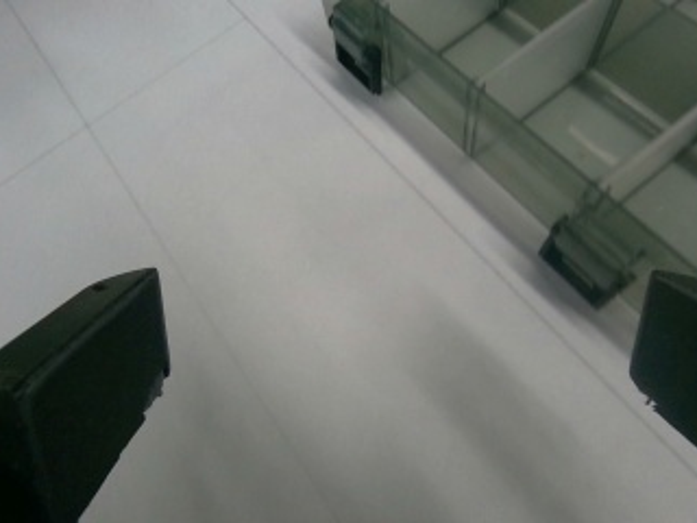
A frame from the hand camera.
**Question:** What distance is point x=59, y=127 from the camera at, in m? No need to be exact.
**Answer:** roughly 0.23 m

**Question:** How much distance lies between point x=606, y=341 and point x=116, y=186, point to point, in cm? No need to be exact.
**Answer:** roughly 20 cm

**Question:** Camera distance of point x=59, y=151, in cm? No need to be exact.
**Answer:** roughly 22 cm

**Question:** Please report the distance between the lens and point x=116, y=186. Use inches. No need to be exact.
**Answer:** roughly 8 in

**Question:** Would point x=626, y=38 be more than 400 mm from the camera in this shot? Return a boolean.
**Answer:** false

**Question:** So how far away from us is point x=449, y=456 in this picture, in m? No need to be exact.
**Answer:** roughly 0.15 m

